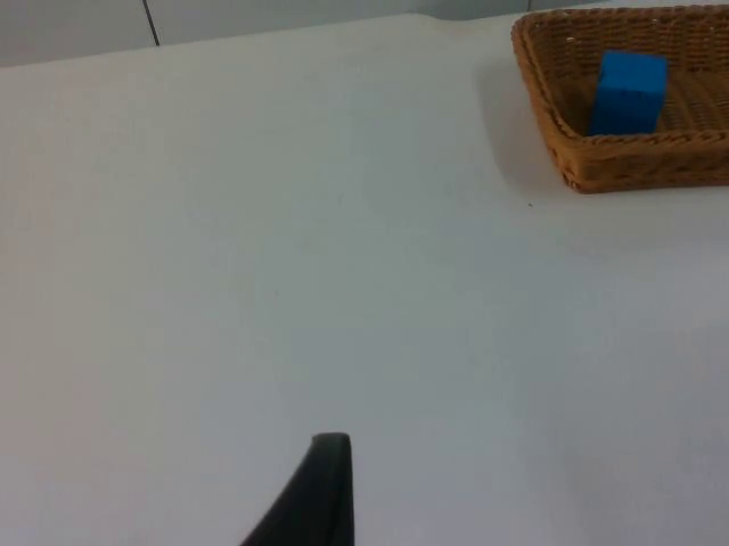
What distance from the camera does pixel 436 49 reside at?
0.700 meters

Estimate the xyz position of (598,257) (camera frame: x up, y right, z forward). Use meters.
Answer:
(0.021, 0.167, 0.512)

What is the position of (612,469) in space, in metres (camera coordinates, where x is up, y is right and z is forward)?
(-0.106, 0.140, 0.406)

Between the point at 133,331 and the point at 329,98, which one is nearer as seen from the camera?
the point at 133,331

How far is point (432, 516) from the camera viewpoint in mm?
391

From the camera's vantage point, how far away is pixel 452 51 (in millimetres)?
696

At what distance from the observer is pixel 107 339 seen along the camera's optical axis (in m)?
0.479

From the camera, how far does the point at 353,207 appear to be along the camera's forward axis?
0.557 metres

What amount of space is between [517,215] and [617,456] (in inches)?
8.10

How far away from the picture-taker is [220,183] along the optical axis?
1.907 feet

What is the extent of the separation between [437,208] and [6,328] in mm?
325

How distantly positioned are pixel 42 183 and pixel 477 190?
0.361 metres

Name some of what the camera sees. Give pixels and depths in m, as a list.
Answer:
- basket [638, 172]: 0.533 m

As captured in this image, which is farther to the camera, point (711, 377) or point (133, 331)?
point (133, 331)

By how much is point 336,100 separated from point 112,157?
0.675 ft

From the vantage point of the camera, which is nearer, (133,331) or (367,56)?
(133,331)

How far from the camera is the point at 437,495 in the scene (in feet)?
1.309

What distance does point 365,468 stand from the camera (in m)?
0.411
